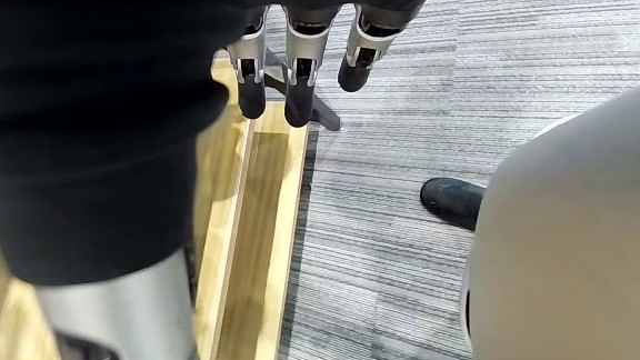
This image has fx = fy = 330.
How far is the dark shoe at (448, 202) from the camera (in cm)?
48.0
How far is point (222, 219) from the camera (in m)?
0.362
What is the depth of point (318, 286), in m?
0.561
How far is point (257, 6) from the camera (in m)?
0.067
